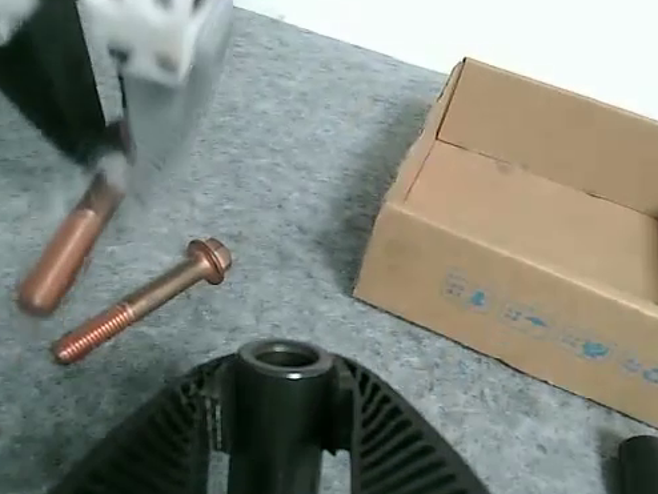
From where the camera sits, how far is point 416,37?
0.421 meters

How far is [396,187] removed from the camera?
0.233m

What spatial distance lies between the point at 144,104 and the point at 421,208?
18.3 cm

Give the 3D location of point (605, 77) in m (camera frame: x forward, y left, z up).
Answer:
(0.395, -0.177, 0.109)

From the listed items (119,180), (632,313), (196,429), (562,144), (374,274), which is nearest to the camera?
(196,429)

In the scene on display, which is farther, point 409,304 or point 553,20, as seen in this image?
point 553,20

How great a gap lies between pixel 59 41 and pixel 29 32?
0.010 m

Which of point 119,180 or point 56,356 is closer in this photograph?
point 119,180

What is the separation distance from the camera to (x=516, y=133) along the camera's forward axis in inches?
12.97

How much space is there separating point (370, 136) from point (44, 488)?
0.246 metres

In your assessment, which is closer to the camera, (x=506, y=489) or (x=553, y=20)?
(x=506, y=489)

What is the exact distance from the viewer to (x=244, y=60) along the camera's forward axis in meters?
0.387

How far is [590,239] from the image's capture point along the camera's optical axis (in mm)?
311

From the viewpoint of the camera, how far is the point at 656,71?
382 mm

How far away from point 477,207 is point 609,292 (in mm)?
120

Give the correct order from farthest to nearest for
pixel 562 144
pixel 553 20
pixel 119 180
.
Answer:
pixel 553 20 > pixel 562 144 > pixel 119 180

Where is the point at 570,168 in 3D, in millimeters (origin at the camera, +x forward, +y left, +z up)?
(332, -131, 43)

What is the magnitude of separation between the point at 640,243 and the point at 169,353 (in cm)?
24.3

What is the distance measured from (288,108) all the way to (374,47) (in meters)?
0.114

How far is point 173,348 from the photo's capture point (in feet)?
0.725

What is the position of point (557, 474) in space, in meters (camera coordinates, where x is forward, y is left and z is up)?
(0.212, -0.080, -0.080)

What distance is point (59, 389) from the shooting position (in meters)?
0.201

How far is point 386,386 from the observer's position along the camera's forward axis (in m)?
0.113
